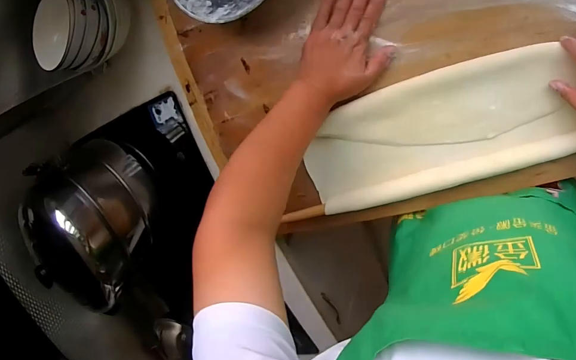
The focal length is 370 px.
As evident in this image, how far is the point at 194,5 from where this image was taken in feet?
1.547

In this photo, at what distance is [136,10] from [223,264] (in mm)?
541

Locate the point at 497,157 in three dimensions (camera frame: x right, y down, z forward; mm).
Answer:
(307, -31, 481)

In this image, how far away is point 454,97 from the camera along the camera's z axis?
1.550 ft

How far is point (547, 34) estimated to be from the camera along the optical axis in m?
0.374

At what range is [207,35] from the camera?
0.553 meters

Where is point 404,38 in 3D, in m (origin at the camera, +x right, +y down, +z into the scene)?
(0.149, -0.191, 0.451)

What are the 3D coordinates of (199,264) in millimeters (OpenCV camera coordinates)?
(-94, 84, 366)

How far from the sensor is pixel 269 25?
514mm

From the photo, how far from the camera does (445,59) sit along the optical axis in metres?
0.452

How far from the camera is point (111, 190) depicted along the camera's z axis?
0.656 m

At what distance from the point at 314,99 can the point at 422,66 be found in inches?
6.35

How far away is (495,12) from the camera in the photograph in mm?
392

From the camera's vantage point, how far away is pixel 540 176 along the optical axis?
1.582 ft
